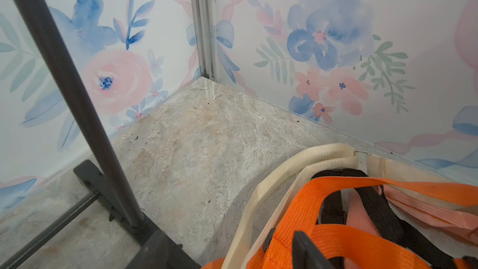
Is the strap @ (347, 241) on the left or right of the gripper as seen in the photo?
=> right
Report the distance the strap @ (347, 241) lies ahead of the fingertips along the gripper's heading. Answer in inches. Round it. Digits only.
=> 4
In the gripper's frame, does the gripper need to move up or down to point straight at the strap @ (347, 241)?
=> down
